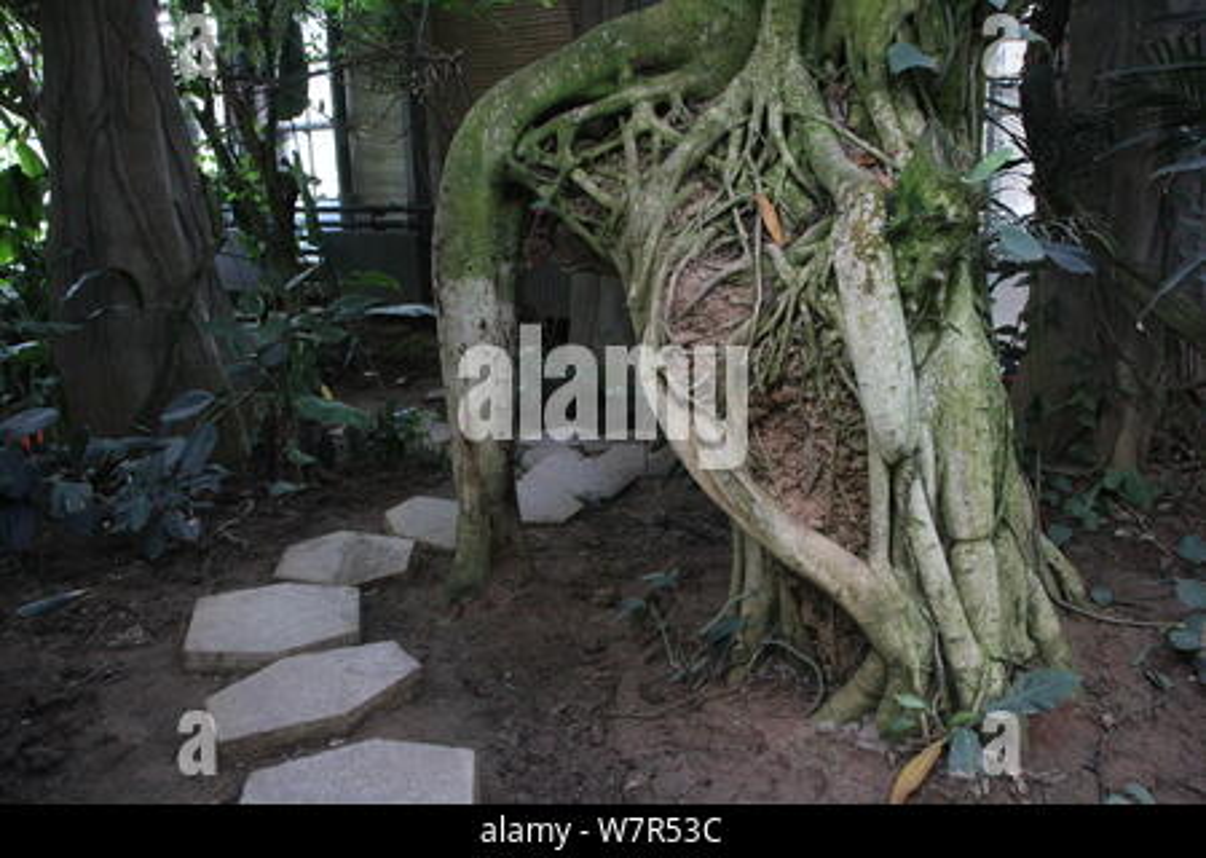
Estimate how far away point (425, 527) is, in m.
3.83
